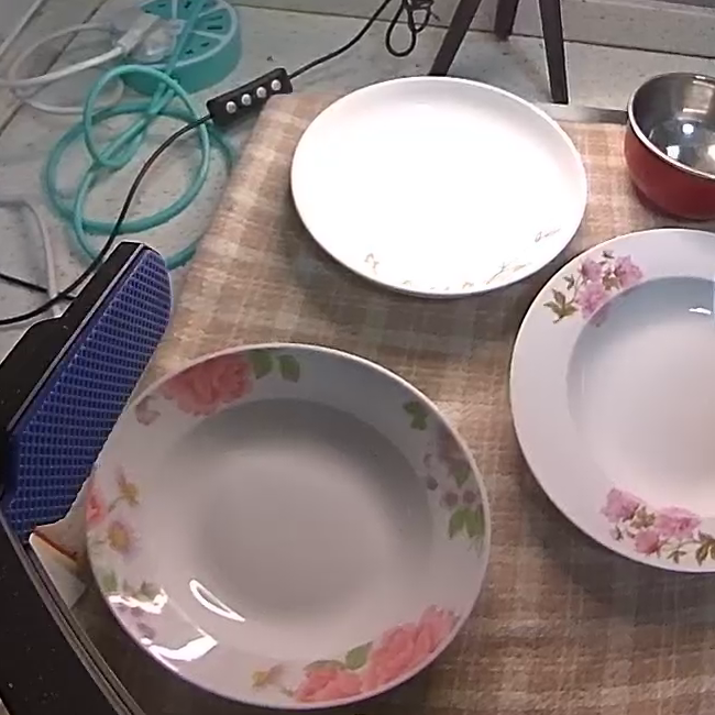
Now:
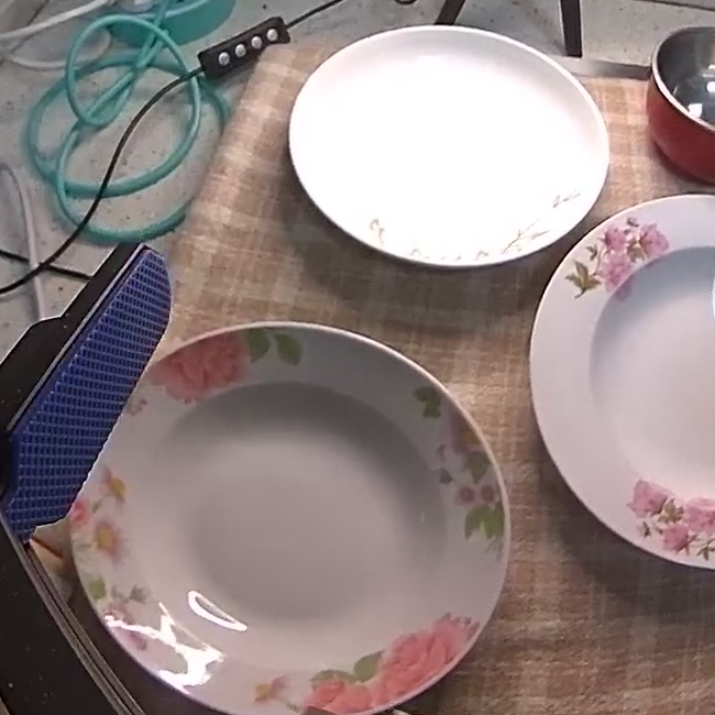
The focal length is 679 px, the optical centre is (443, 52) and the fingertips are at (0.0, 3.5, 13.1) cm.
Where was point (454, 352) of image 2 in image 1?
[442, 373]
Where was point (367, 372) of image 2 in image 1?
[361, 389]
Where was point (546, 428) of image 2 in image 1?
[525, 442]
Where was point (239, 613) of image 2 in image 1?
[239, 605]
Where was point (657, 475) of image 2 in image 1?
[630, 484]
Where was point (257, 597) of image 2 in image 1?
[259, 592]
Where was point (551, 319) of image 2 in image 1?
[531, 343]
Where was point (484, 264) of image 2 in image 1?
[470, 293]
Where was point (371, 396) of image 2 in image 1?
[364, 411]
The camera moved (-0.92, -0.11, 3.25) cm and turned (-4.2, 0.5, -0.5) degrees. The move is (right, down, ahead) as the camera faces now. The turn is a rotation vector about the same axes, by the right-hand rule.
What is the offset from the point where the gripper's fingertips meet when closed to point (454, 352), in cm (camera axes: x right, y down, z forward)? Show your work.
Match in image 1: (442, 373)
Lens distortion: too large to triangulate
Depth by eye ~ 29.4 cm
Right of the camera ~ 0.5 cm
Down from the camera ~ 13.9 cm
From the fingertips = (right, down, depth) - fingertips = (0.5, 13.9, 29.4) - (0.0, 3.5, 13.1) = (0.5, 10.4, 16.3) cm
Between the fingers? no
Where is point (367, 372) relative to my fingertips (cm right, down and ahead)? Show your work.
Match in image 1: (361, 389)
Lens distortion: too large to triangulate
Depth by eye ~ 25.6 cm
Right of the camera ~ -3.1 cm
Down from the camera ~ 13.1 cm
From the fingertips = (right, down, depth) - fingertips = (-3.1, 13.1, 25.6) - (0.0, 3.5, 13.1) = (-3.1, 9.6, 12.5) cm
Between the fingers? no
